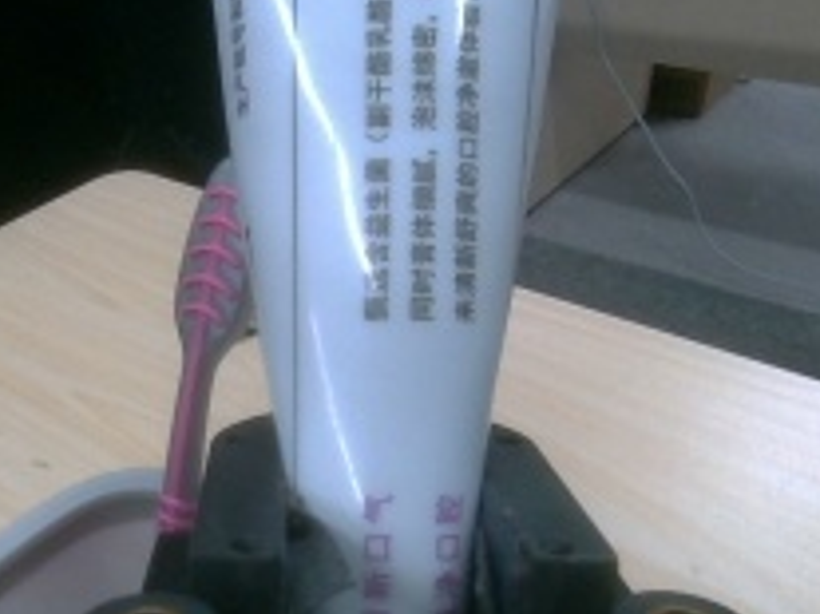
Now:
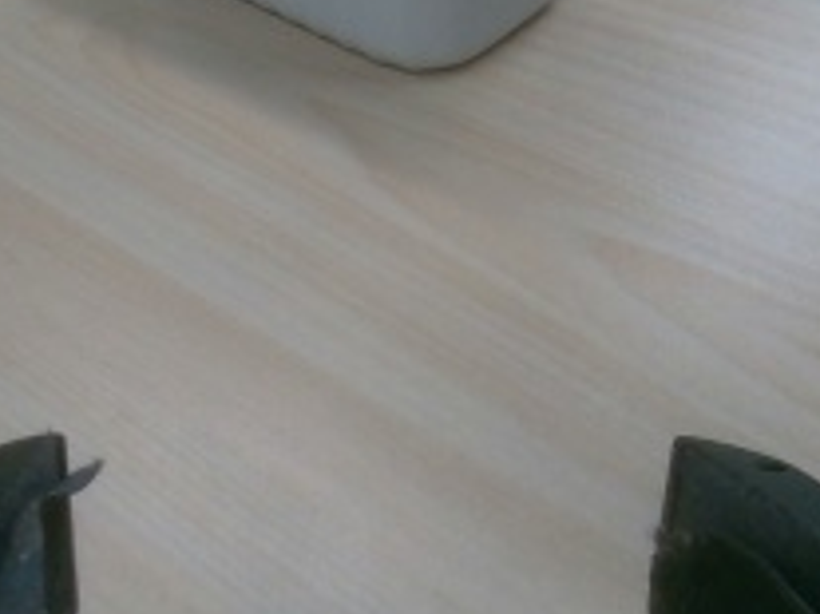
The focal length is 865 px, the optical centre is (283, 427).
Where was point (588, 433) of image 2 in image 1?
out of view
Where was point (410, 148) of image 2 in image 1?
out of view
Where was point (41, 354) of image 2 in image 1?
out of view
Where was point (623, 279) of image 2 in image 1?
out of view
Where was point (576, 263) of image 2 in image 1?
out of view
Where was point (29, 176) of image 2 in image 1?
out of view
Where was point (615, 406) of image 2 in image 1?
out of view
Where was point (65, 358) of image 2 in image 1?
out of view
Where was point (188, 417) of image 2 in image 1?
out of view
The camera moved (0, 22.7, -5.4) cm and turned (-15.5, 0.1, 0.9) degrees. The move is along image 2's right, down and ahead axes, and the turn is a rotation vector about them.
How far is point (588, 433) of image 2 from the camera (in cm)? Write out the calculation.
Match in image 1: out of view, so can't triangulate
Depth ≈ 16.9 cm
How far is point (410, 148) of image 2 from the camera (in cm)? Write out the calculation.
Match in image 1: out of view, so can't triangulate
Depth ≈ 21.8 cm
